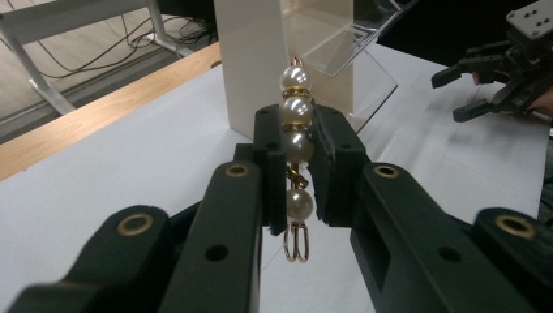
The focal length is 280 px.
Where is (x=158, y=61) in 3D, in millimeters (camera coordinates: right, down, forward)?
(-776, -623, 1850)

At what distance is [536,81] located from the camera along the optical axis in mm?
346

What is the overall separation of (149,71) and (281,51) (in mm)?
1734

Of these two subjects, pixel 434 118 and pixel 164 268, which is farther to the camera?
pixel 434 118

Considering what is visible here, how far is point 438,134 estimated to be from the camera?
0.408 m

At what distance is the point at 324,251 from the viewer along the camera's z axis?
27.9 cm

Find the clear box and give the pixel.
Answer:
(326,46)

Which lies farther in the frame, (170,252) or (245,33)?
(245,33)

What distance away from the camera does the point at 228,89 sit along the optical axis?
13.74 inches

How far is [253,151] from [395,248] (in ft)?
0.160

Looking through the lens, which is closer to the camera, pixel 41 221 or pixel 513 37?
pixel 41 221

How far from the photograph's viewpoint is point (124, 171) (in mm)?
341

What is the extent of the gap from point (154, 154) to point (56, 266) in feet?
0.504

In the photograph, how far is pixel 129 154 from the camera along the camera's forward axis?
1.181 feet

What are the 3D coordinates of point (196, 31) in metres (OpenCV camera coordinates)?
(-0.612, -0.950, 2.144)

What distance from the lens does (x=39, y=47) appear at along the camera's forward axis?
1.865m

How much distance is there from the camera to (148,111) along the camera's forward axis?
1.380 ft

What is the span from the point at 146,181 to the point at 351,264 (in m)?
0.243
